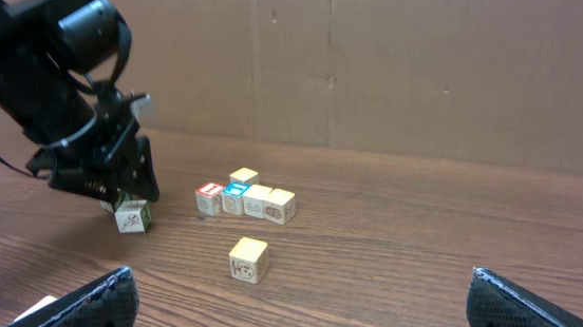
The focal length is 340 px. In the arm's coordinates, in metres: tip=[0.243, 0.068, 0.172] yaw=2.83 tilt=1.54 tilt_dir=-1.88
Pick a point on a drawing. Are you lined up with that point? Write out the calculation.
Drawing: at (274, 213)
Where the gripper would land if lowered vertically: below the picture
Error right in the picture ≈ -0.038 m
Error up in the picture ≈ 0.288 m
Picture right, in the arm's axes = (cos(yaw), sin(yaw)) = (cos(2.83), sin(2.83)) = (-0.952, 0.307)
Picture up, in the arm's axes = (-sin(yaw), cos(yaw)) = (-0.307, -0.952)
Move = error right * picture right + error up * picture up = -0.038 * (-0.952, 0.307) + 0.288 * (-0.307, -0.952) = (-0.052, -0.286) m
Goal = tip + move = (0.243, 0.068) + (-0.052, -0.286) = (0.191, -0.218) m
Length of the move = sqrt((-0.052)^2 + (-0.286)^2) = 0.291 m
Lined up (within 0.02 m)? 0.291 >= 0.02, so no
